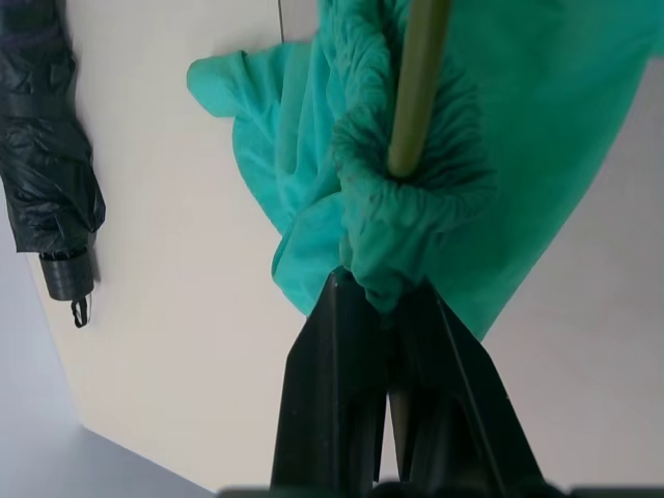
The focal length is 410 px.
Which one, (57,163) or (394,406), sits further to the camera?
(57,163)

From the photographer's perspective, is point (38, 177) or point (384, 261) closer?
point (384, 261)

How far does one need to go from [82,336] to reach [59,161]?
0.780 feet

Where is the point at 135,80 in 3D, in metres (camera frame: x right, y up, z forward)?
(-0.146, 0.128, 0.306)

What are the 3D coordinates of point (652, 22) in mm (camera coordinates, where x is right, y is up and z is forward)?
(112, 79, 139)

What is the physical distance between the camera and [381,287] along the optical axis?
0.231ft

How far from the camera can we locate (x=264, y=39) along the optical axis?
0.244m

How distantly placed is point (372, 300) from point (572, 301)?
173mm

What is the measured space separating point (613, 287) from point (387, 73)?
18.2 centimetres

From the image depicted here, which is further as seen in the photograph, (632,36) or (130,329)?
(130,329)

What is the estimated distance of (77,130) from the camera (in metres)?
0.346

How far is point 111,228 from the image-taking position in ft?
1.260

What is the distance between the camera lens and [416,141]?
0.203ft

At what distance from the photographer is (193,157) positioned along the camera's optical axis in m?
0.298

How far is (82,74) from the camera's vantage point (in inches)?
13.07

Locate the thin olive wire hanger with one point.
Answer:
[415, 93]

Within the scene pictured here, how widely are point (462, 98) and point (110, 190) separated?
37.2 centimetres

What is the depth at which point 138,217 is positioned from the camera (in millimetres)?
357
